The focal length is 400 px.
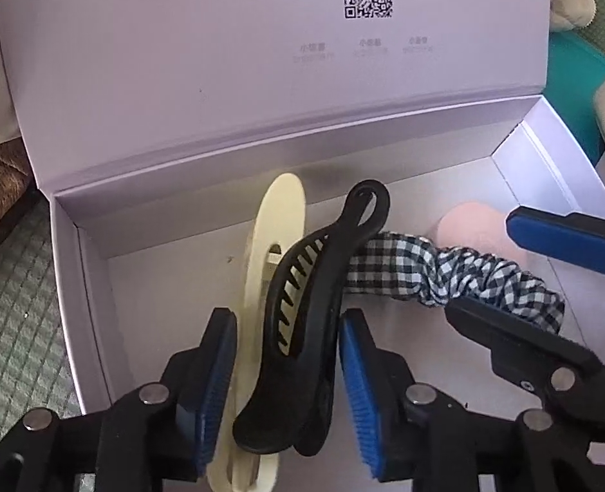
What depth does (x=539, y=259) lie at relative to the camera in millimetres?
193

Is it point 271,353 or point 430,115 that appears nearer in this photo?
point 271,353

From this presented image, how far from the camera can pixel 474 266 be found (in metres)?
0.13

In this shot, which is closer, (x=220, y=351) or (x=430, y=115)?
(x=220, y=351)

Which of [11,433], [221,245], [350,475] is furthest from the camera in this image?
[221,245]

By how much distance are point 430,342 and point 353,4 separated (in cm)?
13.8

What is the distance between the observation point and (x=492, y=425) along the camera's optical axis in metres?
0.07

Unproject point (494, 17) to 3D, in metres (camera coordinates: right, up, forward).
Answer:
(0.082, 0.093, 0.131)

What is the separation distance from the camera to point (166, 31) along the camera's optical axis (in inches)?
3.65

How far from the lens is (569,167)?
0.17 meters

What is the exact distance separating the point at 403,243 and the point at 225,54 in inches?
3.56

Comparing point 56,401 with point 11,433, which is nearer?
point 11,433

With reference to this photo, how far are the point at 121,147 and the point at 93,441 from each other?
0.08 metres

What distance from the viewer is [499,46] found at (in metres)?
0.14

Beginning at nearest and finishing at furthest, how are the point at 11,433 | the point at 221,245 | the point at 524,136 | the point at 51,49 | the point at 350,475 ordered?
the point at 11,433
the point at 51,49
the point at 350,475
the point at 221,245
the point at 524,136

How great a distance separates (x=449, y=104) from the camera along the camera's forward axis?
0.15 metres

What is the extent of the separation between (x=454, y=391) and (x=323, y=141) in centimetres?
12.1

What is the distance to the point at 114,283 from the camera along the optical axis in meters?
0.15

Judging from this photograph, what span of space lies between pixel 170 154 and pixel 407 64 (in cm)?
8.8

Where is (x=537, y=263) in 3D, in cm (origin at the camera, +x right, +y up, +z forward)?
(13.0, -1.2, 19.2)

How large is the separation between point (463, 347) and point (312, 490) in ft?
0.30

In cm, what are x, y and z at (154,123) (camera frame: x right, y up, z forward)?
(-4.3, 3.5, 10.6)

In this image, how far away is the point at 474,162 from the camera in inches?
8.22
